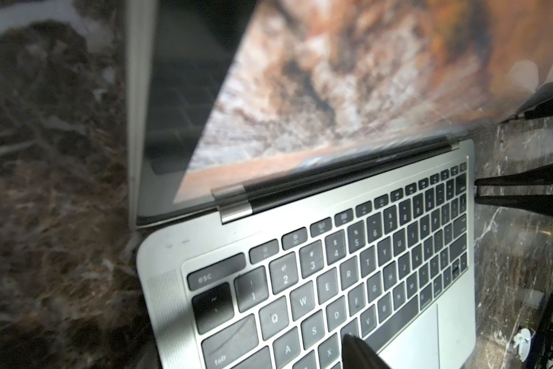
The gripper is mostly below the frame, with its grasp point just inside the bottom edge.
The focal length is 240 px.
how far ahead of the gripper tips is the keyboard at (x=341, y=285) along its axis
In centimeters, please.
4.8

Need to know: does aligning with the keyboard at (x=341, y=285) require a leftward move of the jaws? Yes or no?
no

